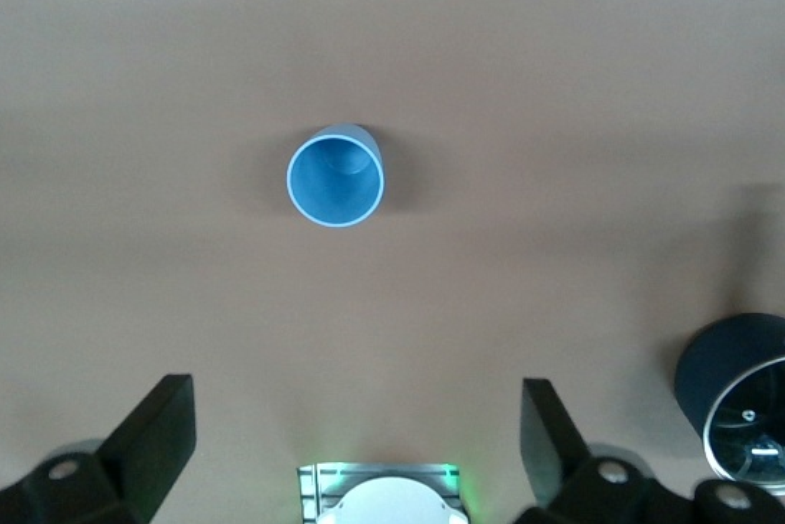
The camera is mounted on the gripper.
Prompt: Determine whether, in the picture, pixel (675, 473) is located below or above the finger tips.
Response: In the picture, pixel (675, 473) is below the finger tips.

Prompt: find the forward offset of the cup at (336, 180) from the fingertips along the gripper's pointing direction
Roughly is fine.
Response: About 15 in, forward only.

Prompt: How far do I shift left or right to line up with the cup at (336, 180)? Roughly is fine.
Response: Roughly 2 in to the left for the cup at (336, 180).

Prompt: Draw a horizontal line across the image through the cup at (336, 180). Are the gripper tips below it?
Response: Yes.

